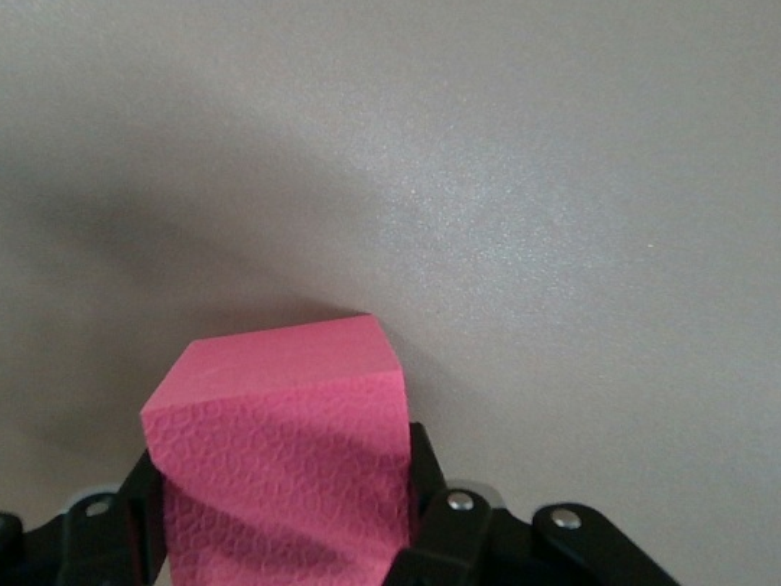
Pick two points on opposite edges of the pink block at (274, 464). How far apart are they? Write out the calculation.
Physical span ≈ 5.7 cm
Opposite edges: (167, 481), (408, 444)
Span in pixels = √((408 − 167)² + (481 − 444)²) = 244 px
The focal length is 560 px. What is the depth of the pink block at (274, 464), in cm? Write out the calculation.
Distance from the camera = focal length × physical span ÷ span in pixels = 560 × 5.7 ÷ 244 = 13.1 cm
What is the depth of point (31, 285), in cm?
17.6
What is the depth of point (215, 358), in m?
0.158
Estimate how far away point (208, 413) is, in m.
0.128
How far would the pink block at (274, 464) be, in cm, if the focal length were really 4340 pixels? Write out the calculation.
Distance from the camera = focal length × physical span ÷ span in pixels = 4340 × 5.7 ÷ 244 = 101.4 cm
